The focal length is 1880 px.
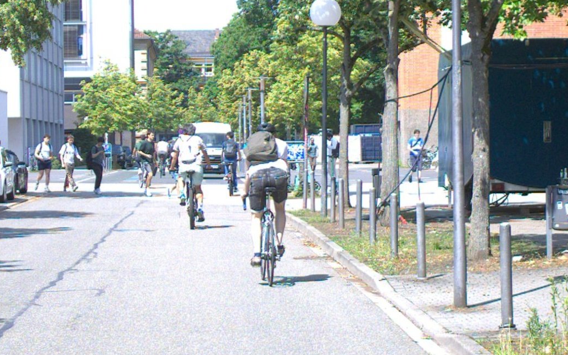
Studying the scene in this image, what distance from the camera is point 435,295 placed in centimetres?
1791

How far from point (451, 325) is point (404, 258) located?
6.65 meters

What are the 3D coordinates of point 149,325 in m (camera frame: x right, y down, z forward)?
(-1.10, 1.20, 15.36)

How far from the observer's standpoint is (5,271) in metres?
22.1

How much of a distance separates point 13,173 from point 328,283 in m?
28.4

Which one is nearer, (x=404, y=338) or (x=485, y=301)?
(x=404, y=338)

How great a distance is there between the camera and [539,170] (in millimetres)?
32187

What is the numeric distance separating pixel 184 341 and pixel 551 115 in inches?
747

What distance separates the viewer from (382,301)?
1772 cm

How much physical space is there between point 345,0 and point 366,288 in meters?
14.7

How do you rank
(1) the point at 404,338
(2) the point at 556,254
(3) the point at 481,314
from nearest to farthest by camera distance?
(1) the point at 404,338 < (3) the point at 481,314 < (2) the point at 556,254

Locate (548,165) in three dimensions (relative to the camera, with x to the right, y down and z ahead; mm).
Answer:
(4494, -211, 32247)

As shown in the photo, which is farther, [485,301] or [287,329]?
[485,301]

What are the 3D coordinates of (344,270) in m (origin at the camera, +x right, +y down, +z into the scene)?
(0.71, 1.08, 22.21)

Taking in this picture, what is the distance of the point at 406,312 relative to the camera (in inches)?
653

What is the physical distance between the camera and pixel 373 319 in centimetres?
1590

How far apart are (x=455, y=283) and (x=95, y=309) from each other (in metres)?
3.85

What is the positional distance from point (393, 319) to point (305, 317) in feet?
2.44

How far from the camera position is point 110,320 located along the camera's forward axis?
15875mm

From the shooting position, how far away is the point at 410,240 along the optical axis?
25.4 meters

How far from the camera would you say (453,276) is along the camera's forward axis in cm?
1932

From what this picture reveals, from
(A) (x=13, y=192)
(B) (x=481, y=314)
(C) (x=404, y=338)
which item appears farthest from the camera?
(A) (x=13, y=192)
